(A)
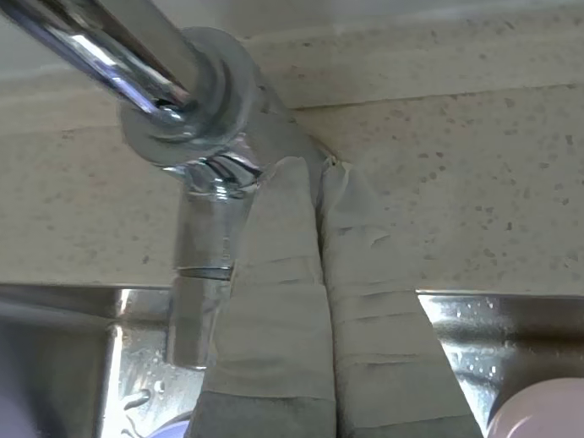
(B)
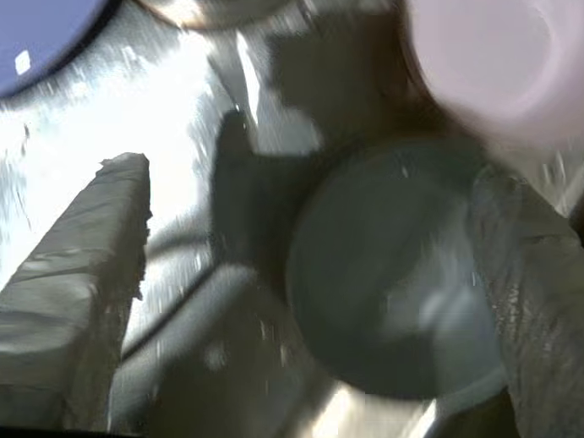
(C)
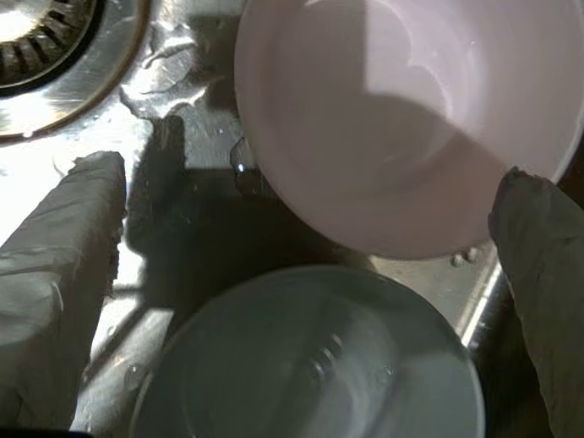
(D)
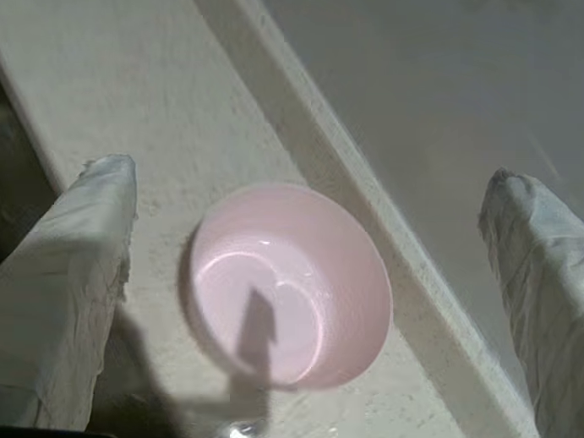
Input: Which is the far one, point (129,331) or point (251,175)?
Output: point (251,175)
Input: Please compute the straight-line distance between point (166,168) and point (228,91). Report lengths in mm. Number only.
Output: 97
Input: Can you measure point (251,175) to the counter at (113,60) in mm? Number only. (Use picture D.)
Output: 134
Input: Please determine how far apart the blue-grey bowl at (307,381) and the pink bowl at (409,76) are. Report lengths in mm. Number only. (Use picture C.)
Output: 132
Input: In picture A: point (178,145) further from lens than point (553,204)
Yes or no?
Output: no
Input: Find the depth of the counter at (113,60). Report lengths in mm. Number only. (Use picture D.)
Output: 397
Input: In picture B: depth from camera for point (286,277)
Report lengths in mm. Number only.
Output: 288
